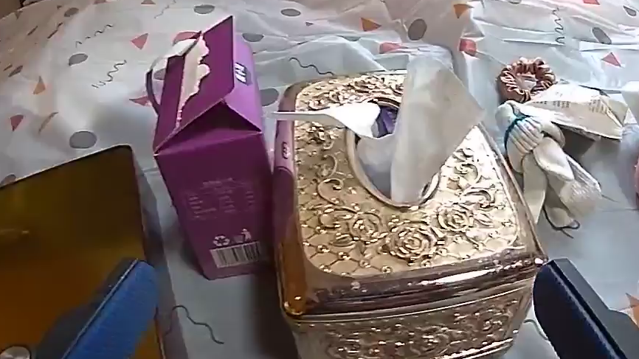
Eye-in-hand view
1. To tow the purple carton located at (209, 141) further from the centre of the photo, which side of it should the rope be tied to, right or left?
left
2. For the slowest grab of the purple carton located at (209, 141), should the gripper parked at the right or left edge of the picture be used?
right
